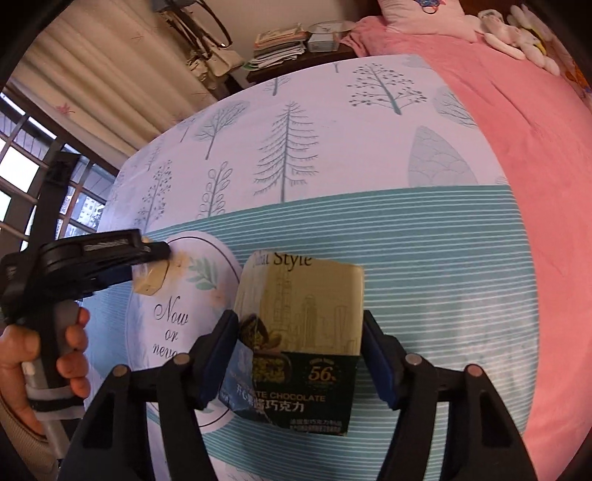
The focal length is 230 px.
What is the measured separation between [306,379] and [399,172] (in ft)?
0.500

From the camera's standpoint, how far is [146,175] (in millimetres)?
313

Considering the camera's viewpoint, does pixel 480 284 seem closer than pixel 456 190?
Yes

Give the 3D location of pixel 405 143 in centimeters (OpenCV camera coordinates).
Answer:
(9.1, -9.3, 15.8)

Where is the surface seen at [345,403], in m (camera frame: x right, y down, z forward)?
(0.022, 0.067, 0.085)

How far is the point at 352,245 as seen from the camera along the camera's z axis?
14.9 centimetres

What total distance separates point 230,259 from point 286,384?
4.74 inches

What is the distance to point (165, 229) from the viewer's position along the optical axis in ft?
0.764

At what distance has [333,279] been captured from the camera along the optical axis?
3.89 inches

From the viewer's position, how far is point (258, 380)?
0.283ft

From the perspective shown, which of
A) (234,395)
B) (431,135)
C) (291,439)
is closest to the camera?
(234,395)

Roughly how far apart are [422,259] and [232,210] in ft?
0.532

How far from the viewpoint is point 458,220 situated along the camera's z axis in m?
0.126

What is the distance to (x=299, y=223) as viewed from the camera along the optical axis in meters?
0.169

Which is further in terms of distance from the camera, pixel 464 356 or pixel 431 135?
pixel 431 135

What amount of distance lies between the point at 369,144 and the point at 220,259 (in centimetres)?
16.1

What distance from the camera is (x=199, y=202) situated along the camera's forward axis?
22.2 cm
